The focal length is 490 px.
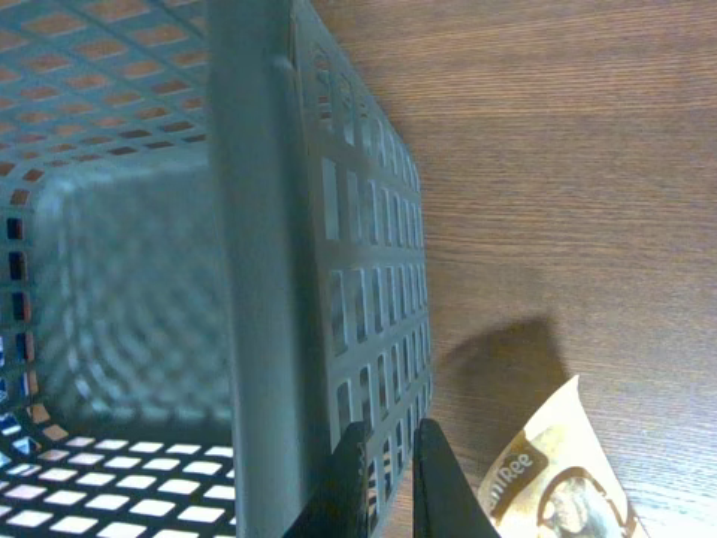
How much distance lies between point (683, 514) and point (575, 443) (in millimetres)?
84

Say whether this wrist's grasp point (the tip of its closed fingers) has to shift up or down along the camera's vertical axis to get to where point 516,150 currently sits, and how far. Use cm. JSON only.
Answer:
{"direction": "up", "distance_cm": 11.9}

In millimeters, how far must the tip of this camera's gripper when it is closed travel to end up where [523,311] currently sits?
265

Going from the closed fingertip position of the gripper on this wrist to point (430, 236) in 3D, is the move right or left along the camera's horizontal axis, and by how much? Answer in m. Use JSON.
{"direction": "right", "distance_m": 0.047}

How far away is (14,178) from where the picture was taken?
0.429 m

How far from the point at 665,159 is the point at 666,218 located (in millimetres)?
39

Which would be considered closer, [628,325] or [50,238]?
[628,325]

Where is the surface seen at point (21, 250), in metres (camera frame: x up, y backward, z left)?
(0.017, -0.454, 0.298)

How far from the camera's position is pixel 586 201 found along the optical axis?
12.52 inches

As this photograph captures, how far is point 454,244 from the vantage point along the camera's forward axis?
0.353m

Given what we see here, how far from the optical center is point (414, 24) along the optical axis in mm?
361

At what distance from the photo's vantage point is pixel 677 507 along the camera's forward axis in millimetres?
301

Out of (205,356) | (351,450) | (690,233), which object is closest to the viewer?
(351,450)

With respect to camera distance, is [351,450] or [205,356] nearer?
[351,450]

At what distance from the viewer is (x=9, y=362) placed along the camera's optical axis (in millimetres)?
441

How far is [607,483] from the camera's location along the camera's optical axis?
0.310 metres

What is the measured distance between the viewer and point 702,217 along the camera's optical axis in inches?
11.48

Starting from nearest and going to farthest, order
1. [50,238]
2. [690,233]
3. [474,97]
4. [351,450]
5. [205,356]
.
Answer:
1. [351,450]
2. [690,233]
3. [474,97]
4. [205,356]
5. [50,238]

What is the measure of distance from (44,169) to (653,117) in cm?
47.9

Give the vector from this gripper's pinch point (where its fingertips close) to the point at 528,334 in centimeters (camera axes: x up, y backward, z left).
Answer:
(-1.2, -24.0, -11.3)

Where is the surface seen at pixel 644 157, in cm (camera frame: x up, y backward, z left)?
(7.4, -30.4, -18.9)

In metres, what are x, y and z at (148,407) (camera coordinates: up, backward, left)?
(-0.120, -0.435, 0.180)

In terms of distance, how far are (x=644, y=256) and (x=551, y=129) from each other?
0.106 metres

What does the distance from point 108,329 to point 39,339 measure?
6.7 cm

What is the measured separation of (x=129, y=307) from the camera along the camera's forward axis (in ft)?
1.450

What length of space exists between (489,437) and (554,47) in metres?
0.280

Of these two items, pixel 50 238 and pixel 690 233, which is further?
pixel 50 238
